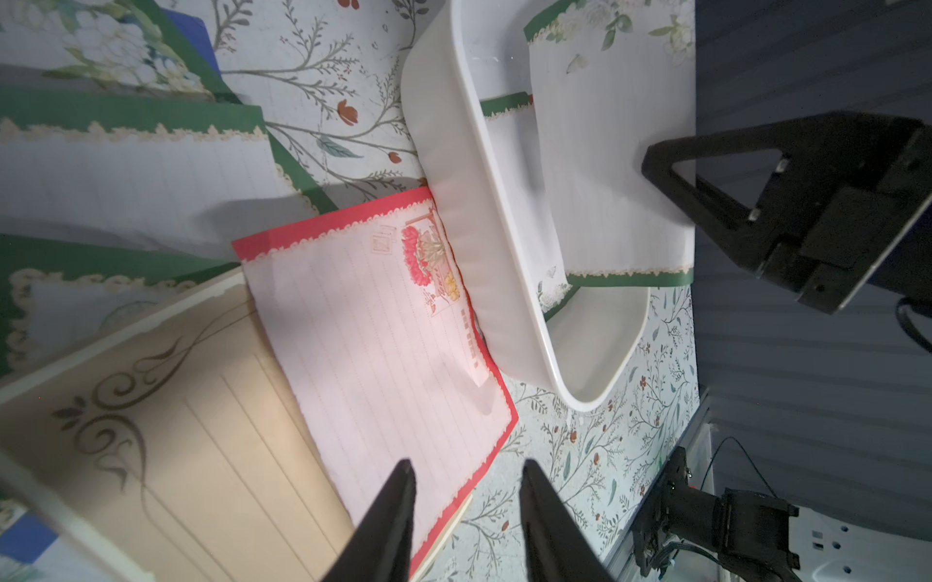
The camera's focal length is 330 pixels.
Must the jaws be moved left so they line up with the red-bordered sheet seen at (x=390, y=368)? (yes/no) yes
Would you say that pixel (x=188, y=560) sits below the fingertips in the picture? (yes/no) yes
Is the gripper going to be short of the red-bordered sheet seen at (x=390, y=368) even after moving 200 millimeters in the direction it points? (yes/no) no
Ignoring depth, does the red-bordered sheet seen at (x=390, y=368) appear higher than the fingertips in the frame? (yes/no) yes
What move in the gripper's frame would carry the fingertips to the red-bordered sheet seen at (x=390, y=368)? left 38 millimeters, down 20 millimeters, forward 69 millimeters
